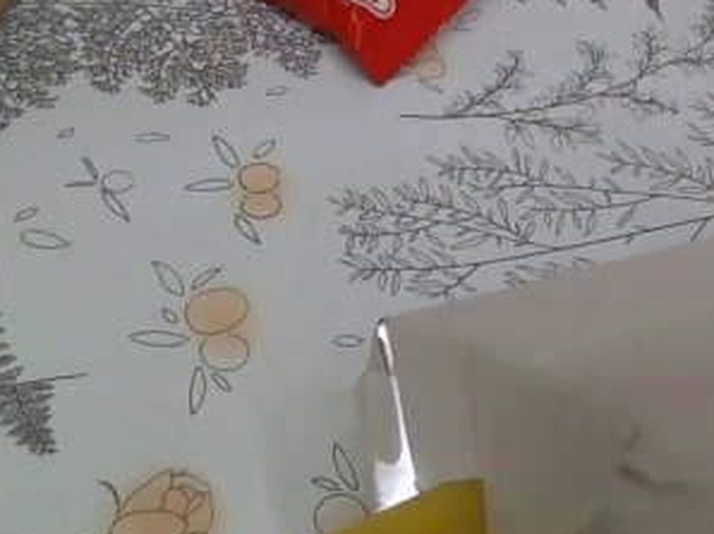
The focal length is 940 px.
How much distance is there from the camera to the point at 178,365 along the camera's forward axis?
0.197m

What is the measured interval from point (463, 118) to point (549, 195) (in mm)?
32

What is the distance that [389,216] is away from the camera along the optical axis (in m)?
0.221

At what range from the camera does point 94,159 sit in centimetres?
22.5

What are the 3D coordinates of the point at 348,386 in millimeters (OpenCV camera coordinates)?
(-1, 24, 196)

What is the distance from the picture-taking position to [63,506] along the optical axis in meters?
0.180

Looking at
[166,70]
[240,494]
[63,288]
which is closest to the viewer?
[240,494]

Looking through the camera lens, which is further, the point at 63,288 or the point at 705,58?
the point at 705,58

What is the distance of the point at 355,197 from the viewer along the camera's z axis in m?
0.223

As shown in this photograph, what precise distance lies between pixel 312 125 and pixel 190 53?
1.55 inches

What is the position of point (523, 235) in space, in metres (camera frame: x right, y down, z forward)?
(0.040, -0.008, 0.220)

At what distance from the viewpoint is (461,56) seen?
0.253m

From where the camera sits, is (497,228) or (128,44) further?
(128,44)

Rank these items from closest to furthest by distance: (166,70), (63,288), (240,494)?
(240,494), (63,288), (166,70)

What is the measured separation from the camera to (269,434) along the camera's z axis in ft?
0.621

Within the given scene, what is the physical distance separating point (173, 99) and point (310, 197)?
1.78 inches

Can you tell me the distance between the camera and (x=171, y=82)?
240mm

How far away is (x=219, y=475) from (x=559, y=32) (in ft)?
0.512

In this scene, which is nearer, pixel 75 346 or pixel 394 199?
pixel 75 346

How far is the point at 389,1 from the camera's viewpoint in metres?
0.246

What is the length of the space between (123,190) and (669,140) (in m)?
0.139

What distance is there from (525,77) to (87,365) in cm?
13.3

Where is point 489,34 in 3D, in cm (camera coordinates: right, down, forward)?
(3.8, -6.6, 25.9)
